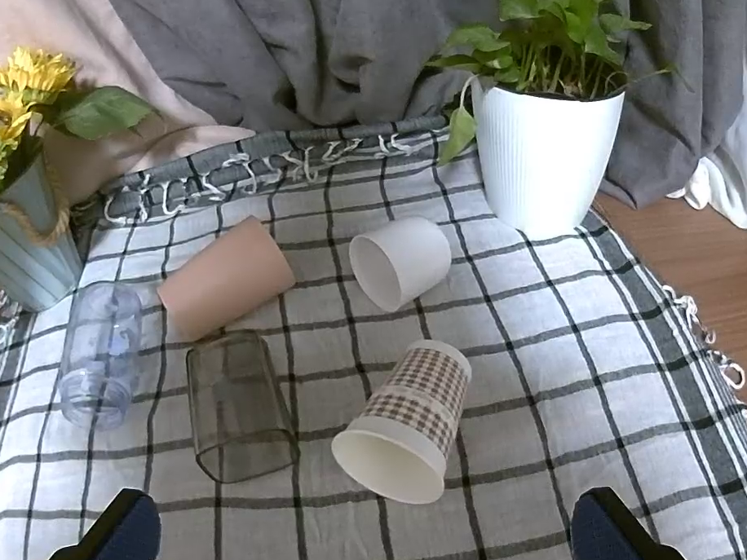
- If the green leafy plant seen at 559,43 and the white cup seen at 400,261 were swept rightward together in the camera's view, which of the green leafy plant seen at 559,43 or the white cup seen at 400,261 would be at the back, liable to be bumped from behind?
- The white cup.
- If the photo is rotated 180 degrees, on which side of the green leafy plant seen at 559,43 does the white cup seen at 400,261 appear, left or right?
- Right.
- In pixel coordinates with the origin at the top-left and y increasing downward, which has the smaller y value: the green leafy plant seen at 559,43 or the white cup seen at 400,261?
- The green leafy plant.
